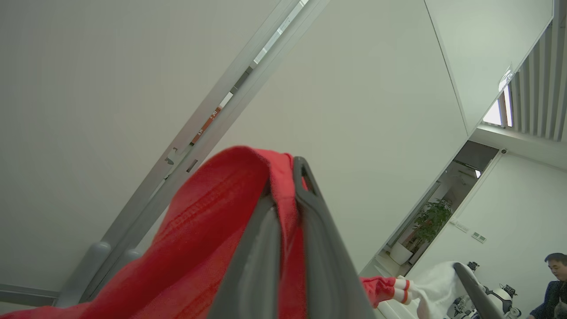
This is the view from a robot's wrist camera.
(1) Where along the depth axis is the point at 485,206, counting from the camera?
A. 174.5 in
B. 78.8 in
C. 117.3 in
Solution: C. 117.3 in
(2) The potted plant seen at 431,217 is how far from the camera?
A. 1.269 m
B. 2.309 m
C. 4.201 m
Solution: C. 4.201 m
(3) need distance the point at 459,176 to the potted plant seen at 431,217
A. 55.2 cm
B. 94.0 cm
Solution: B. 94.0 cm
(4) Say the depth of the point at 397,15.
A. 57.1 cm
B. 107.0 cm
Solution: A. 57.1 cm
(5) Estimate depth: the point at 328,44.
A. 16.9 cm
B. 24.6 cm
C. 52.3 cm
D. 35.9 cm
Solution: C. 52.3 cm
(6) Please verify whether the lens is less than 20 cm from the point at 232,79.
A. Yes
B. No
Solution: B. No
